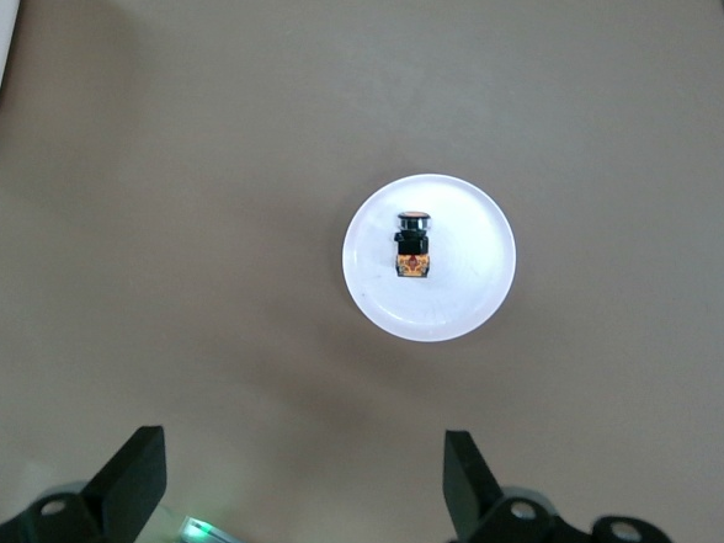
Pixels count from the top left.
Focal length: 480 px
What's the remaining forward stroke to the white plate near (437, 308)? Roughly is fine. Tell me briefly.
Answer:
37 centimeters more.
Looking at the image, does the white plate near (437, 308) sit to the right of the end effector? Write 1 for yes and 0 for no.
Answer:
1
